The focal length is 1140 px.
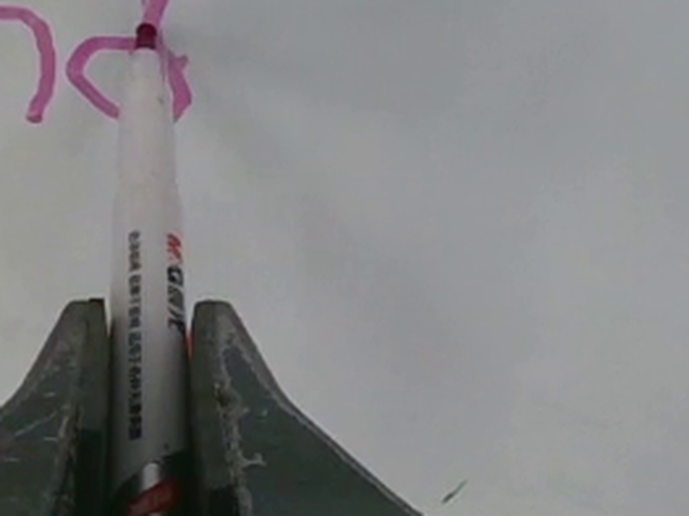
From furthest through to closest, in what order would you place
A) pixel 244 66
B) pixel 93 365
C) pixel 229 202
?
1. pixel 229 202
2. pixel 244 66
3. pixel 93 365

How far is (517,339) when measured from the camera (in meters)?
0.24

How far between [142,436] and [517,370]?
16.4 centimetres

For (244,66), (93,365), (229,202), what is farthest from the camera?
(229,202)

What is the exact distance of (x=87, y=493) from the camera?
0.278 feet

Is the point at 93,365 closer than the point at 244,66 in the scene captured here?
Yes

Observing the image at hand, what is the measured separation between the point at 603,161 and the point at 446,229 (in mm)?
31

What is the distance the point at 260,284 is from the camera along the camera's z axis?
0.23m

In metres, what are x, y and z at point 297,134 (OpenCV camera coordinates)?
(-0.009, -0.022, 0.198)

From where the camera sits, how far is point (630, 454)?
278 mm

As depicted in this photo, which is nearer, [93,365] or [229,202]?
[93,365]

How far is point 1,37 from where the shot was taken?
7.05 inches

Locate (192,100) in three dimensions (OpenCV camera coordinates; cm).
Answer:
(-2.6, -2.7, 19.1)

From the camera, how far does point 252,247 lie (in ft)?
0.72

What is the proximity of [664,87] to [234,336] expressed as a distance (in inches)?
4.10

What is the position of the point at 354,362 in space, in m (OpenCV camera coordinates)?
(0.001, 0.022, 0.248)

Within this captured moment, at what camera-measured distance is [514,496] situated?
0.29 m

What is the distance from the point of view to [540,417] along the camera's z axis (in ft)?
0.87

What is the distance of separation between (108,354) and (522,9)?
9.7 centimetres

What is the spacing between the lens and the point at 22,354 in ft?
0.80

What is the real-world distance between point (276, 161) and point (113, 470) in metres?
0.12

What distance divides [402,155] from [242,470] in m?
0.12
